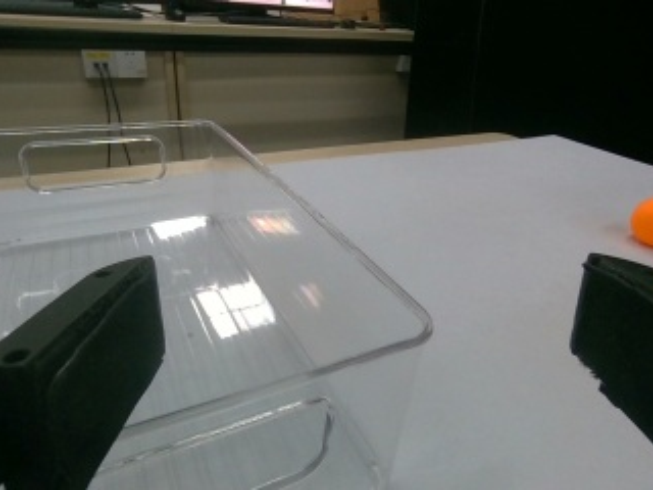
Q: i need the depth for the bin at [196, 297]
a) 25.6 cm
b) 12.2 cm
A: a) 25.6 cm
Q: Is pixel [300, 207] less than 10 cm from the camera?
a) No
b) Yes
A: a) No
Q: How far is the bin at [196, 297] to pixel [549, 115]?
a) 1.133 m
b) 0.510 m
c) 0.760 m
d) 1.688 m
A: a) 1.133 m
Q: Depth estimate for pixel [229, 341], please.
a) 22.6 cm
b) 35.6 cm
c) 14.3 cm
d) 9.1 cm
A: a) 22.6 cm
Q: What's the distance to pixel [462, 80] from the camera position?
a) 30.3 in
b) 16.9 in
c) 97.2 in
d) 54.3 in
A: d) 54.3 in
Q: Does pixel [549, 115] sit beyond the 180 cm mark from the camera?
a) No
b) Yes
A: a) No
